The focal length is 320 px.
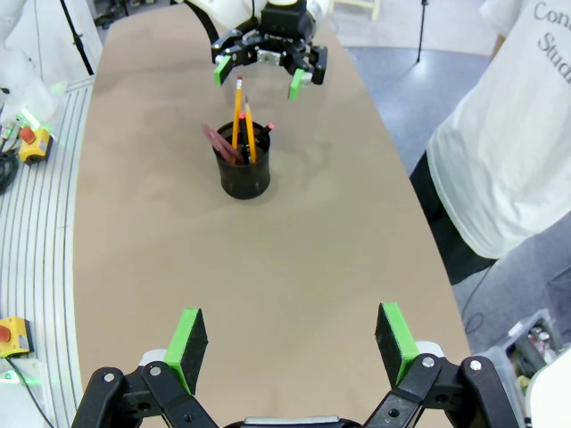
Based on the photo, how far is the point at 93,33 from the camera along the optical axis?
1.577 metres

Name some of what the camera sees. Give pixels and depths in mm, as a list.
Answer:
- pens [242,130]: 466 mm

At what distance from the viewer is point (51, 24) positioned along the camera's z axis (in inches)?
47.99

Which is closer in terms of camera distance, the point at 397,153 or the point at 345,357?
the point at 345,357

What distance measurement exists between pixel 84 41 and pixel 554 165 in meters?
2.269

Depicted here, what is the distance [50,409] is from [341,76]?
94.8cm

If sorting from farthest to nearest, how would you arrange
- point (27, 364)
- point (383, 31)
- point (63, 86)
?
point (383, 31) > point (63, 86) > point (27, 364)

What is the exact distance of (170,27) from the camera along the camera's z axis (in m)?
0.714

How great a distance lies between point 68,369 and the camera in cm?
49.8

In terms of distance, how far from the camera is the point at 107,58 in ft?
2.173

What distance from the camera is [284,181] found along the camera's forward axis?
1.758ft

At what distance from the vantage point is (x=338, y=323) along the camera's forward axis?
44.6cm

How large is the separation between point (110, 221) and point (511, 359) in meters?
1.648

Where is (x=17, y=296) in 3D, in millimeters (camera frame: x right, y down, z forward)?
(-615, 171, 543)

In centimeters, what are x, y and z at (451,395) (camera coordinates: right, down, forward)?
(5.3, 5.5, 8.3)

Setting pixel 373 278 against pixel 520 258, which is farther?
pixel 520 258

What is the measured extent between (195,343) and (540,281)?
2.051 metres

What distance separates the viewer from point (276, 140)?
1.868ft
